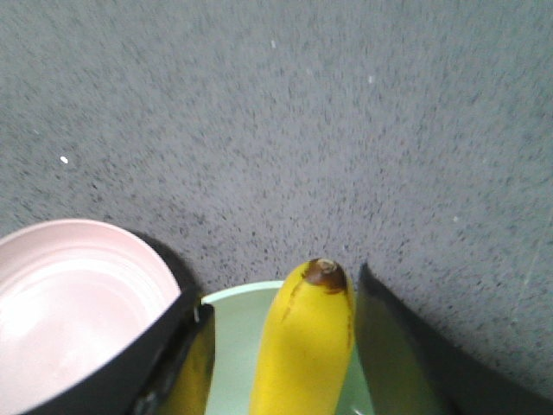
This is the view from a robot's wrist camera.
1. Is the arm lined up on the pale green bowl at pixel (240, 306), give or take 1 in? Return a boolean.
false
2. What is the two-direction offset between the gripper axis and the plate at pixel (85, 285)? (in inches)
5.5 in to the left, then 3.8 in down
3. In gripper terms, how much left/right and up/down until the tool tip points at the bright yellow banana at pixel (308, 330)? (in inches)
0.3 in to the right, then 0.8 in down
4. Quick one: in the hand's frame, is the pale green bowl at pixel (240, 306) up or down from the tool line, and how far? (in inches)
2.0 in down
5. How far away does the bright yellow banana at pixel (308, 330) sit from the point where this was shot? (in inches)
5.6 in
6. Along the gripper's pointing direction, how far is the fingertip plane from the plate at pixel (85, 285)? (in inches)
6.5 in
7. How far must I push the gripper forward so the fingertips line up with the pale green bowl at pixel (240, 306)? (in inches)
3.0 in
